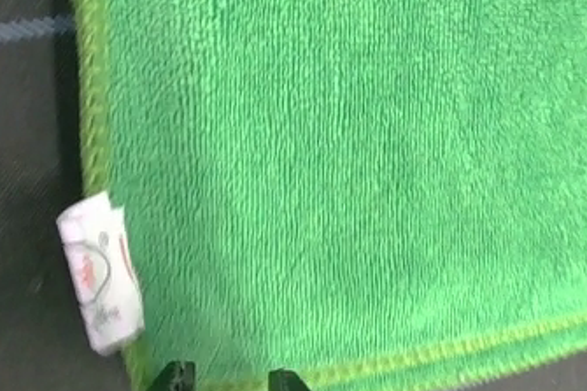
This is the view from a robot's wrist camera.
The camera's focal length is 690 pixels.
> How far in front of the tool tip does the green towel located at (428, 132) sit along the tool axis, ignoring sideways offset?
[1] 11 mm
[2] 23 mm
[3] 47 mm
3
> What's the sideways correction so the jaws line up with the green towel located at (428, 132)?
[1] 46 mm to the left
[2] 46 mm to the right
2
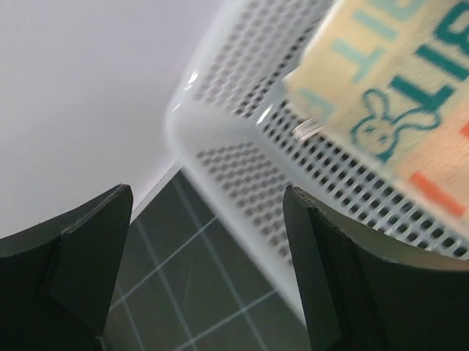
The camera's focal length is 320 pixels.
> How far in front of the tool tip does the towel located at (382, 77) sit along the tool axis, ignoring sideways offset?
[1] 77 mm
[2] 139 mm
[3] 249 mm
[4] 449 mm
2
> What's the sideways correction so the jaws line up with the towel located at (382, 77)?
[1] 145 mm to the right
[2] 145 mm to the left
1
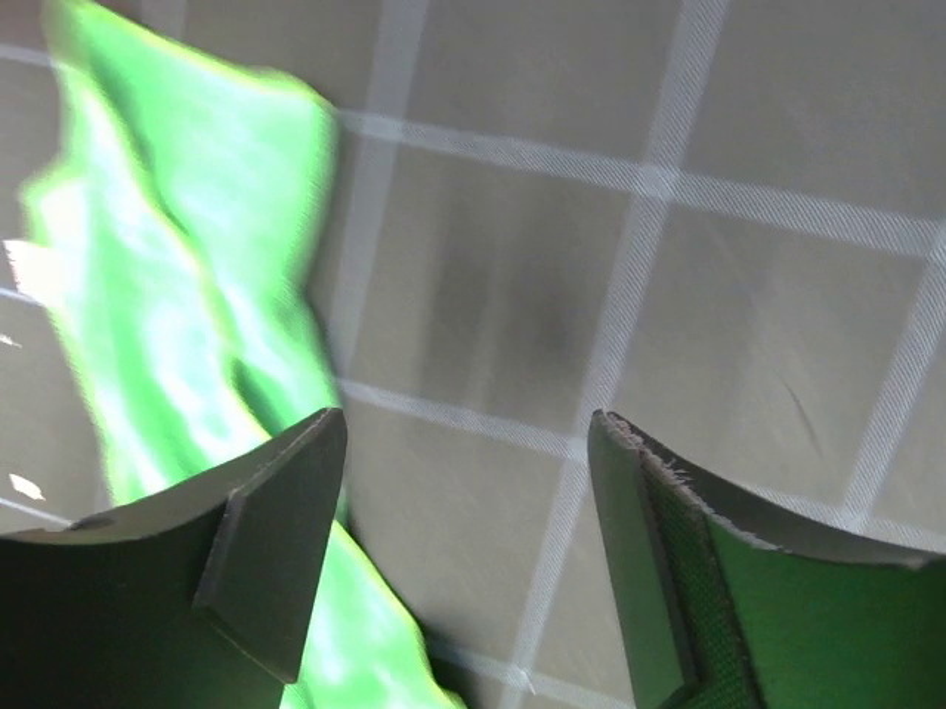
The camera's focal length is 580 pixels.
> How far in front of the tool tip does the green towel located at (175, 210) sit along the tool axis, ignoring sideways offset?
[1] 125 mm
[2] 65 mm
1
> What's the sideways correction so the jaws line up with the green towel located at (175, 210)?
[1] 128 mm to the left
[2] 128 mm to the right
1
